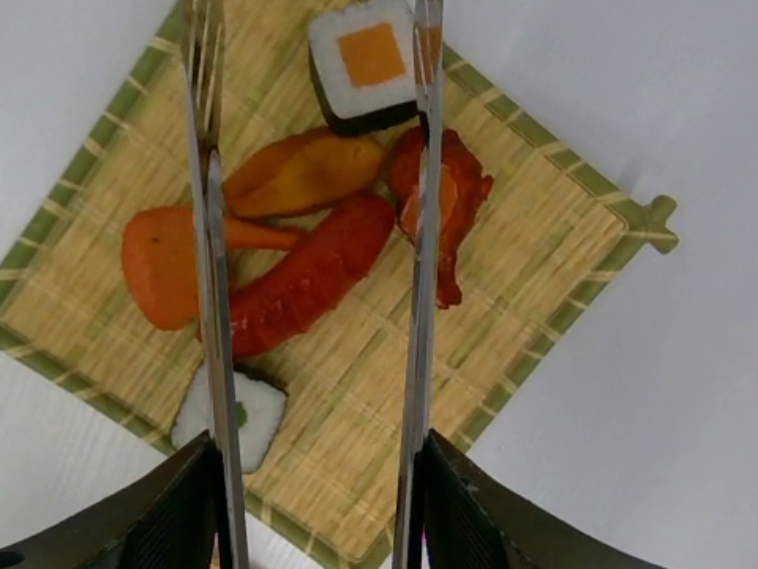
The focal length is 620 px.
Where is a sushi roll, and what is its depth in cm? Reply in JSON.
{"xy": [359, 41], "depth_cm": 22.5}
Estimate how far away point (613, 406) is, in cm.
29.0
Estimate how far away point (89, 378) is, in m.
0.268
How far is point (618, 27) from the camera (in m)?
0.257
